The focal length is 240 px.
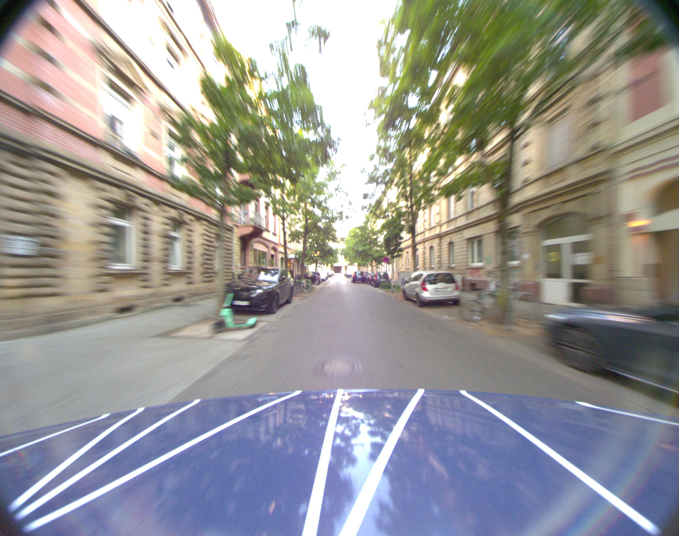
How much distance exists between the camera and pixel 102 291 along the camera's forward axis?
662 centimetres

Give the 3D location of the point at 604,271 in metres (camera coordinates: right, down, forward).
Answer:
(7.98, 0.03, 7.20)

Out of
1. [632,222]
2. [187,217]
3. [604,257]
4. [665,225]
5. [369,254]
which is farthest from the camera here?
[369,254]

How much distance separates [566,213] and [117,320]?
15.2m

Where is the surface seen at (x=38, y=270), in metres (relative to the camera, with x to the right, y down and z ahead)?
(-6.61, -0.01, 5.21)

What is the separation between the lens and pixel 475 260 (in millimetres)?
15144

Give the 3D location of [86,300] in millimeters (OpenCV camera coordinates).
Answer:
(-6674, 773, 6258)

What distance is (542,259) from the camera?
32.1 ft

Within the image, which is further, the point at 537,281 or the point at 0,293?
the point at 537,281

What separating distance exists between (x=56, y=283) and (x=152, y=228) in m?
3.44

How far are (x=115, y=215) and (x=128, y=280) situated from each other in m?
2.34

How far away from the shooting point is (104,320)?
6.70 meters

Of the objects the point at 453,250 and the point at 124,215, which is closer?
the point at 124,215

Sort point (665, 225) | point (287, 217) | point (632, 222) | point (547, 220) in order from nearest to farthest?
point (665, 225) < point (632, 222) < point (547, 220) < point (287, 217)

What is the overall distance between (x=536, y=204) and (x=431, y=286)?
5.19m

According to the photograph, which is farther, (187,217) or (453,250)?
(453,250)

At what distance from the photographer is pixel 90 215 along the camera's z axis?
6384 millimetres

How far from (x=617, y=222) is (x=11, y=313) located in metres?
15.2

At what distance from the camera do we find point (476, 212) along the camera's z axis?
1412cm

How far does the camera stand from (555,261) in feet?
30.5

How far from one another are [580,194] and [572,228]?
275 cm

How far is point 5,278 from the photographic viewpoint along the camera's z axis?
4.81m

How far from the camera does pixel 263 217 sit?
21.6 meters
